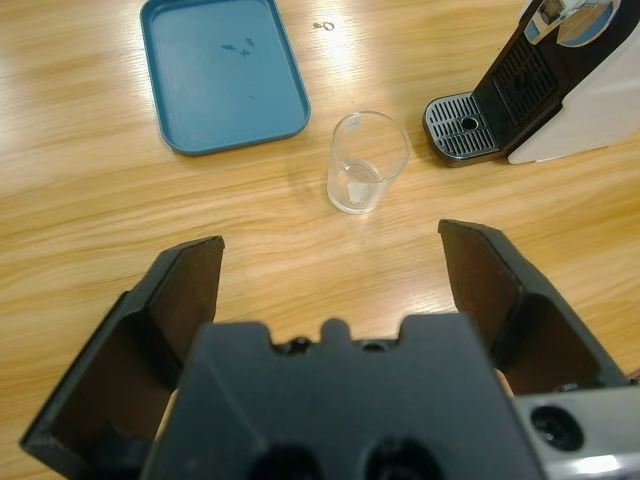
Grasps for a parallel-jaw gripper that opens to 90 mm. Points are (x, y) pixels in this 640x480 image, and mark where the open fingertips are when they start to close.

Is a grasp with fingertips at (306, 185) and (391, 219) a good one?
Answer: No

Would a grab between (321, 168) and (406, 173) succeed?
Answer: Yes

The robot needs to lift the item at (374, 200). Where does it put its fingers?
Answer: [[322, 144], [407, 178]]

